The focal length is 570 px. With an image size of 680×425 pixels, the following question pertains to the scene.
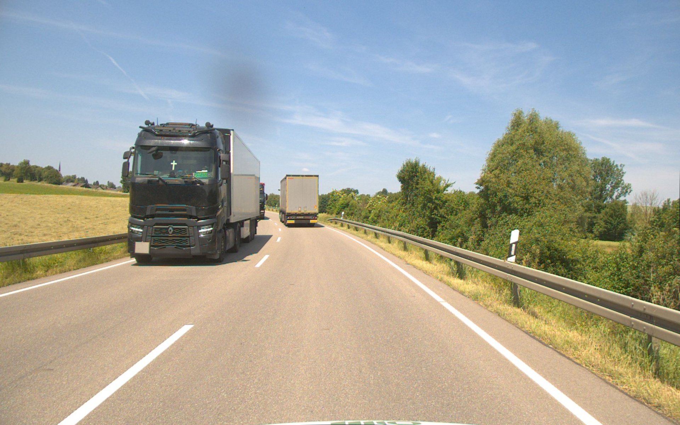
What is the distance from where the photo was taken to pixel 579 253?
64.8 feet

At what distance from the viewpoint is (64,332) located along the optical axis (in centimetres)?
708

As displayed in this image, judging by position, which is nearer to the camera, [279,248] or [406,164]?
[279,248]

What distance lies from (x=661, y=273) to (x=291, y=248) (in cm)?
1436

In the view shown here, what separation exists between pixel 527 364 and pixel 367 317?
290 cm

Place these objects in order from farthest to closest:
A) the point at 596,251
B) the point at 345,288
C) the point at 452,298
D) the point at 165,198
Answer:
the point at 596,251 → the point at 165,198 → the point at 345,288 → the point at 452,298

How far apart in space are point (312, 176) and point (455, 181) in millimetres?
12026

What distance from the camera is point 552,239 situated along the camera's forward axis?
67.2 feet

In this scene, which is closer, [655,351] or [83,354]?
[655,351]

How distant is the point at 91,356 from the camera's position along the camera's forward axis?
5962 mm

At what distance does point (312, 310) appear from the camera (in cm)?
884

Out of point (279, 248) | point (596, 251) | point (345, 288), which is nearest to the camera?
point (345, 288)

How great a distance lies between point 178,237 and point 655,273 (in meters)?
12.2

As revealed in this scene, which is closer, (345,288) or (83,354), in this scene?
(83,354)

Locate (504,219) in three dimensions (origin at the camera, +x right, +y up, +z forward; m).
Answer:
(6.66, -0.41, 24.01)

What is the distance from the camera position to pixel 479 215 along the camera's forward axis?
96.0 feet

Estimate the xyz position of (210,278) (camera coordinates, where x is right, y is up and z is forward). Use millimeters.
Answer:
(-3042, -1491, 12924)

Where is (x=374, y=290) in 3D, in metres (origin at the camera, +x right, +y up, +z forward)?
(0.55, -1.50, 10.98)

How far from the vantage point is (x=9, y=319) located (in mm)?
8048

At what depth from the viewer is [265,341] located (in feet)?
22.0

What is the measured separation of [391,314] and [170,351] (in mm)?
3492

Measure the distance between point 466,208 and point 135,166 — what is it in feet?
76.1

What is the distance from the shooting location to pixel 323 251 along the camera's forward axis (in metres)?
20.9
